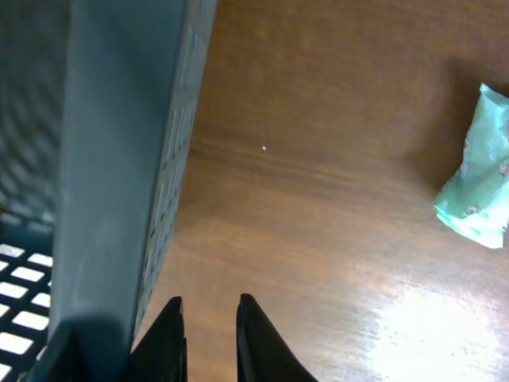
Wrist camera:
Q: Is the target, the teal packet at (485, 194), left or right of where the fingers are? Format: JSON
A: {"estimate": "right"}
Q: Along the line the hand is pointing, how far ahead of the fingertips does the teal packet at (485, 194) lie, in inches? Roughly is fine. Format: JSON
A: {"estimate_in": 6}
